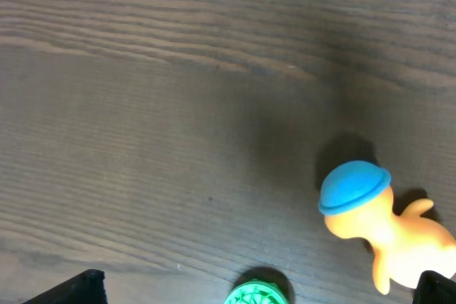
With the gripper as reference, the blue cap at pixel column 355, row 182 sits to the right.
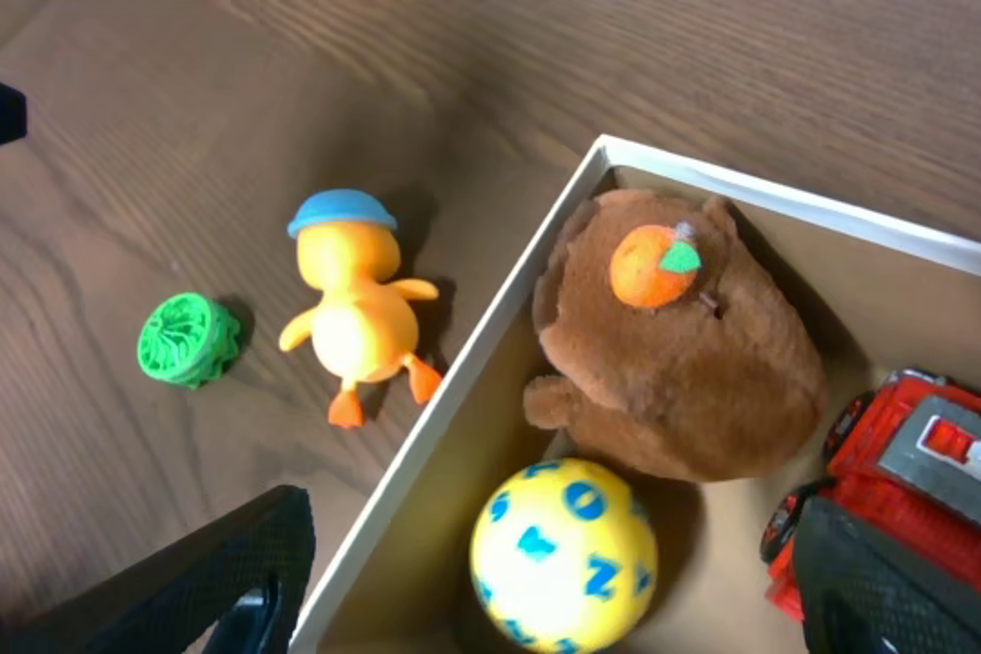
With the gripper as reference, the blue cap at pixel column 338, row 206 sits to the left.
